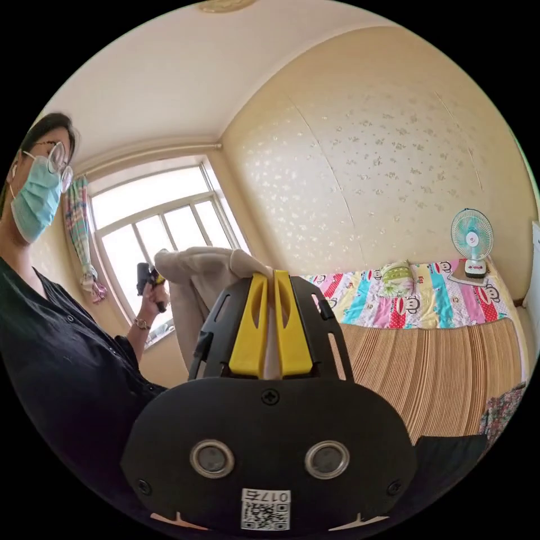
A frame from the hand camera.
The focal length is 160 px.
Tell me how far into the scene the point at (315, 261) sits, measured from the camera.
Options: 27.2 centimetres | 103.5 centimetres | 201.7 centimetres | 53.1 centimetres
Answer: 201.7 centimetres
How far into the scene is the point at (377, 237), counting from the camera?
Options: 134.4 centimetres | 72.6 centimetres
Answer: 134.4 centimetres
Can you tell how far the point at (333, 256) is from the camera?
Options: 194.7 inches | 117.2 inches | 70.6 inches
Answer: 70.6 inches
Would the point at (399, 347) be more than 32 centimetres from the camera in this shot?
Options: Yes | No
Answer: Yes
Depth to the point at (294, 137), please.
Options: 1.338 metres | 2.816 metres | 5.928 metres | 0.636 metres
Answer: 1.338 metres
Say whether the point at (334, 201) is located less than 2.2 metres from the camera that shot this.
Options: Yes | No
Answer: Yes
